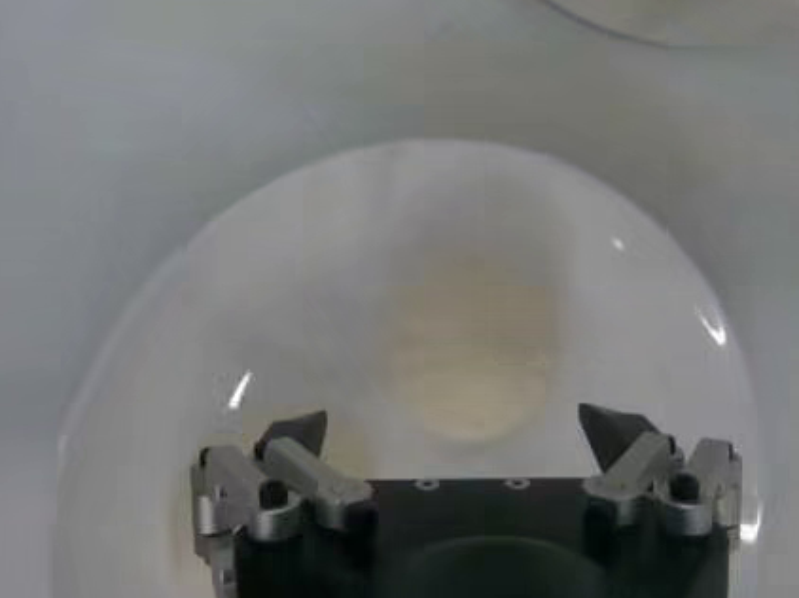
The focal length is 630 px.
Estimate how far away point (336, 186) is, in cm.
24.6
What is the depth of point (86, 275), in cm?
24.7
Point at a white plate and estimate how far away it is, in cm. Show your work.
Pixel: (434, 292)
Opposite edges: (89, 378), (746, 375)
Apparent size = √((746 - 89)² + (378 - 375)²) = 657 px
Actual size ≈ 28.4 cm
Depth = focal length · actual size / apparent size = 630 · 28.4 / 657 = 27.2 cm
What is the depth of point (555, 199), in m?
0.273
